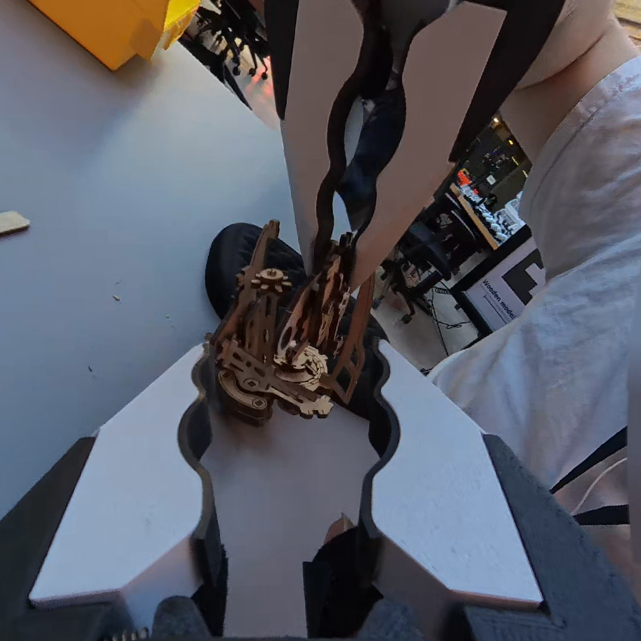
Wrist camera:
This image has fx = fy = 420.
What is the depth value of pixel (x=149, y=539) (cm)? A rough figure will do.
About 6 centimeters.

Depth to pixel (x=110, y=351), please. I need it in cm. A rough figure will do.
About 18 centimeters.

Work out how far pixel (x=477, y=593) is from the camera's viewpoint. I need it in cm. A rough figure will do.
About 6 centimeters.

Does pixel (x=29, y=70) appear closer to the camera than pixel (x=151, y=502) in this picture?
No.

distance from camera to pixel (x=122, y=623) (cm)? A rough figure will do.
About 6 centimeters.

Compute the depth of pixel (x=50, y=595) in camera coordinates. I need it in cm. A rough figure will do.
About 5 centimeters.

